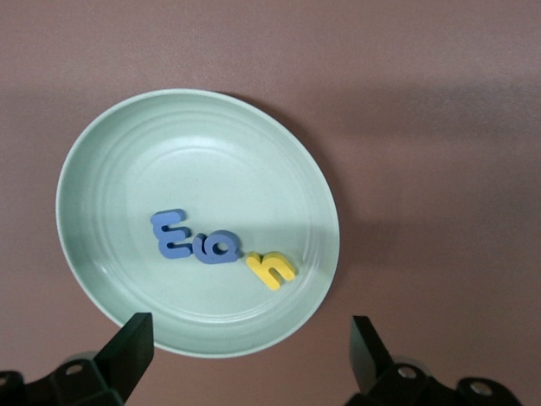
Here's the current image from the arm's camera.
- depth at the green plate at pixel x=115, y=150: 236 millimeters
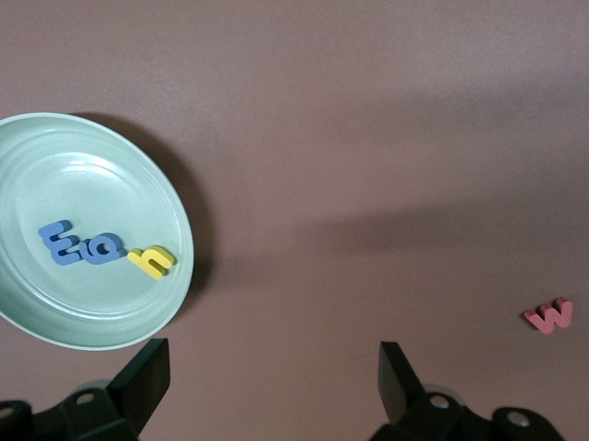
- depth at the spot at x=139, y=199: 289 millimeters
